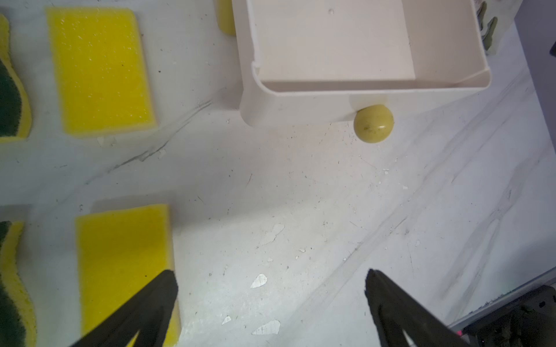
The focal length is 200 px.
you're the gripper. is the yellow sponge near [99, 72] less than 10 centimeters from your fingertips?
No.
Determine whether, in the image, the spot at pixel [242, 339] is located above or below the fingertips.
Below.
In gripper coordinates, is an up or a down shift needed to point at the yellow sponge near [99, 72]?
Up.
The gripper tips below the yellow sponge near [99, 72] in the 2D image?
Yes.
